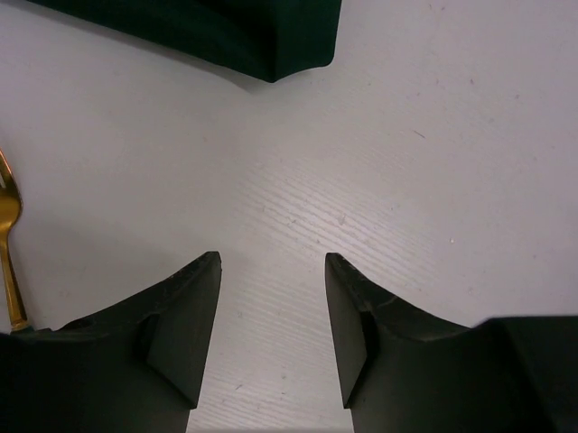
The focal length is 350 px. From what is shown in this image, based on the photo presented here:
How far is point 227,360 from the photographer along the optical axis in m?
0.217

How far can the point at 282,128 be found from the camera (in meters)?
0.230

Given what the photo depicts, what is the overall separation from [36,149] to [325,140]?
6.73 inches

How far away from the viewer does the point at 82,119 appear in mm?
201

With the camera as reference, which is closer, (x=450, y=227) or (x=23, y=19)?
(x=23, y=19)

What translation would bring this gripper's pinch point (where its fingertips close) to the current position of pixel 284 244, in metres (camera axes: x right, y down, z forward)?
(0.001, -0.001, 0.078)

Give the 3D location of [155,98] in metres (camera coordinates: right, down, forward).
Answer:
(-0.082, -0.074, 0.212)

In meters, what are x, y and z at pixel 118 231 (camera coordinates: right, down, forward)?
(-0.100, 0.006, 0.204)

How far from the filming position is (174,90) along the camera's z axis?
21.4 cm

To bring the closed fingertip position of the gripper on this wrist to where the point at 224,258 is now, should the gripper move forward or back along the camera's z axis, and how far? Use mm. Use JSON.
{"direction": "forward", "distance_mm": 69}

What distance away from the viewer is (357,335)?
9.0 cm

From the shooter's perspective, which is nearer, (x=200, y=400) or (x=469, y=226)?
(x=200, y=400)

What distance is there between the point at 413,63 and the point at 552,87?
0.132 m

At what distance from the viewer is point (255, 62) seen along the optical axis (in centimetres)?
20.5

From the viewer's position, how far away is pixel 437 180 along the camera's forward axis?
0.258 metres

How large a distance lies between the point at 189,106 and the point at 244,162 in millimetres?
48

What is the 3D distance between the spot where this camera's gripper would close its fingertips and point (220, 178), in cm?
9.0

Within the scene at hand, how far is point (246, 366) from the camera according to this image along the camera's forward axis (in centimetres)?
21.9

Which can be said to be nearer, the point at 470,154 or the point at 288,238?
the point at 288,238

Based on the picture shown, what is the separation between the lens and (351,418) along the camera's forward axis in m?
0.100

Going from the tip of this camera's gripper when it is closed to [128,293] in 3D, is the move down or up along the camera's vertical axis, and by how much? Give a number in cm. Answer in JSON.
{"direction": "down", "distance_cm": 2.6}

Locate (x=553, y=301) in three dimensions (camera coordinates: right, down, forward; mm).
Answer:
(212, 65, 283)

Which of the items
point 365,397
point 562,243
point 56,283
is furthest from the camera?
point 562,243

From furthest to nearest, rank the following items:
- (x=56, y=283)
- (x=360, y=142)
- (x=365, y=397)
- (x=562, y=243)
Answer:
(x=562, y=243) → (x=360, y=142) → (x=56, y=283) → (x=365, y=397)

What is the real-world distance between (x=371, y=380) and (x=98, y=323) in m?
0.060

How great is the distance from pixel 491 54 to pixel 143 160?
0.271m
